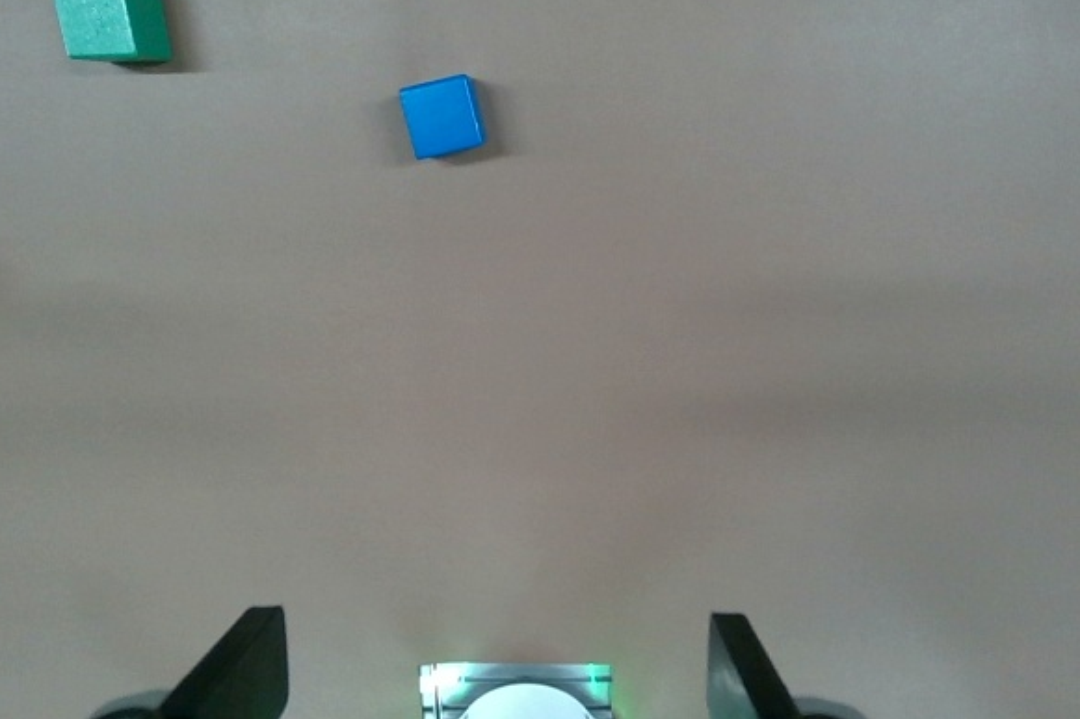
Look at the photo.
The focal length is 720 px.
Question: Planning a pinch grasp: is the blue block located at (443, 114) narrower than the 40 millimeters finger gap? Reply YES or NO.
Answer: NO

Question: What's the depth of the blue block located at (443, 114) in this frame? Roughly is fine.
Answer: 20 inches

